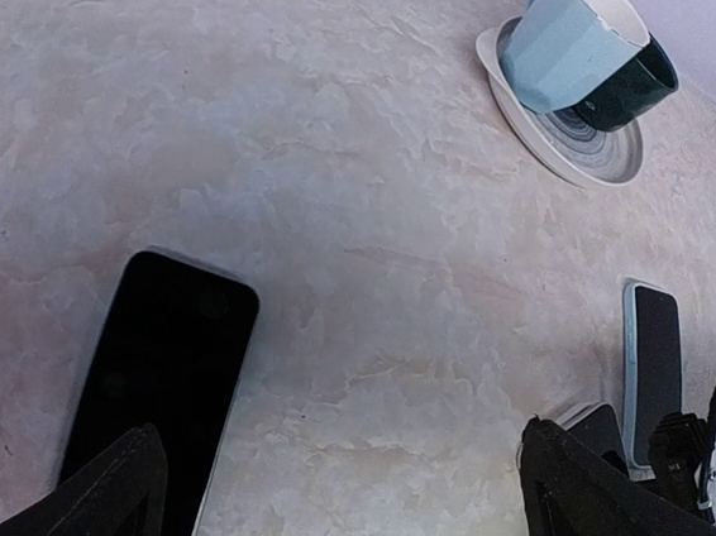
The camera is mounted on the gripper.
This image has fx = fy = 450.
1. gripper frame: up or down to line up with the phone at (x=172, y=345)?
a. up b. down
b
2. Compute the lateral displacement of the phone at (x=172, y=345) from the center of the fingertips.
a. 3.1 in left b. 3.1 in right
a
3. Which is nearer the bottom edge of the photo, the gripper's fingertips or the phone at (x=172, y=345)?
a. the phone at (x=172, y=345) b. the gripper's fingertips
b
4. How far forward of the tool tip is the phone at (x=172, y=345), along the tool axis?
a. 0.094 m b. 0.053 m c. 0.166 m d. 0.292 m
a
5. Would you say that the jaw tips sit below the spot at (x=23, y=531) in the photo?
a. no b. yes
a
